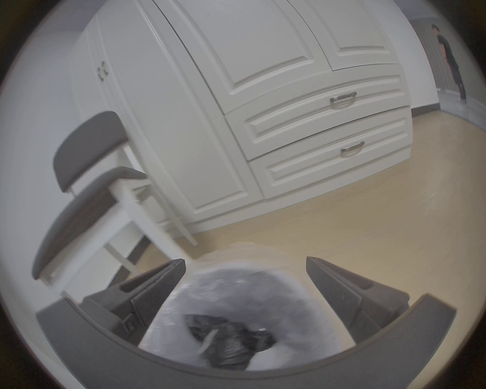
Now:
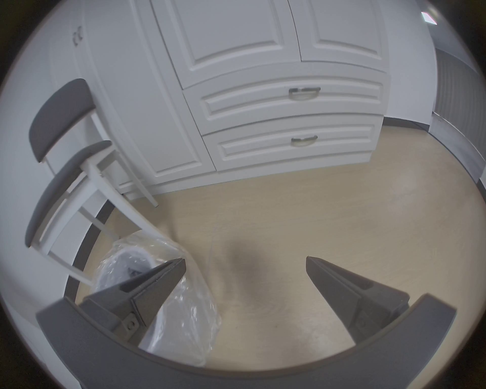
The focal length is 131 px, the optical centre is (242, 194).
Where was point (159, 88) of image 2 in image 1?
[198, 115]
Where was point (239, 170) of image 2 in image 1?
[290, 195]
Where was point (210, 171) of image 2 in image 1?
[258, 201]
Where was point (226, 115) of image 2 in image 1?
[273, 135]
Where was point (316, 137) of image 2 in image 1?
[363, 142]
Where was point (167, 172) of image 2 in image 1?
[209, 207]
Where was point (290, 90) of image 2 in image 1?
[331, 100]
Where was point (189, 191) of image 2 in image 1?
[234, 226]
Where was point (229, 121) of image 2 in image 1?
[277, 141]
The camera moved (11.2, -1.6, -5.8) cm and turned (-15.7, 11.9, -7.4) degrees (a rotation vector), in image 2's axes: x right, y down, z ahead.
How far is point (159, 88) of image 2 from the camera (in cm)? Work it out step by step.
Match in image 1: (198, 115)
Lens distortion: too large to triangulate
Depth ≈ 33.3 cm
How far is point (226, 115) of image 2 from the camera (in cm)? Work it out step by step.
Match in image 1: (273, 135)
Lens distortion: too large to triangulate
Depth ≈ 42.3 cm
